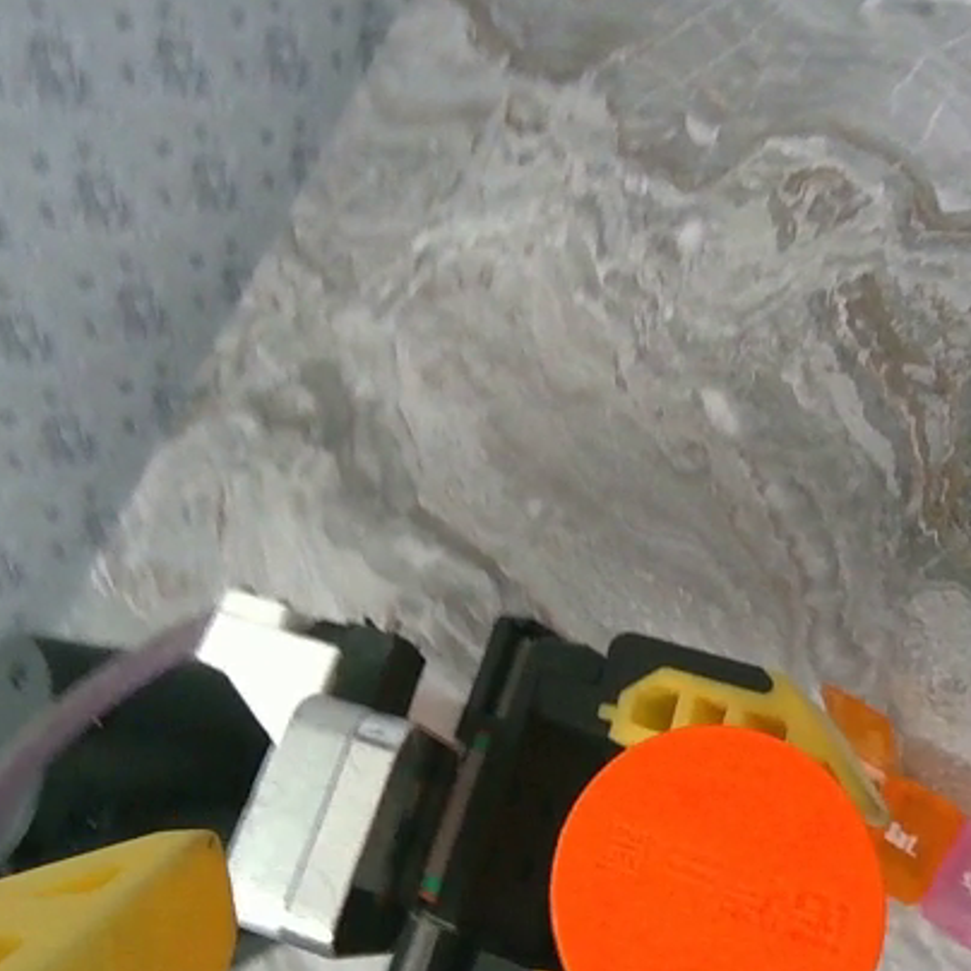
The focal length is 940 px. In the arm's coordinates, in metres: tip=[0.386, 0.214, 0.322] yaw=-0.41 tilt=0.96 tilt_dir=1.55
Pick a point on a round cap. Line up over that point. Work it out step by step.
Round cap: pixel (717, 866)
Spot straight below the gripper: (783, 883)
Error right in the picture ≈ -0.010 m
Error up in the picture ≈ 0.002 m
Picture right, in the arm's axes = (cos(yaw), sin(yaw)) = (cos(-0.41), sin(-0.41)) = (0.917, -0.399)
Picture up, in the arm's axes = (-sin(yaw), cos(yaw)) = (0.399, 0.917)
Move = error right · picture right + error up · picture up = -0.010 · (0.917, -0.399) + 0.002 · (0.399, 0.917) = (-0.008, 0.006) m
New position = tip + move = (0.386, 0.214) + (-0.008, 0.006) = (0.378, 0.220) m
Length of the move = √((-0.008)² + 0.006²) = 0.010 m
Already lined up (within 0.02 m)? 0.010 < 0.02, so yes
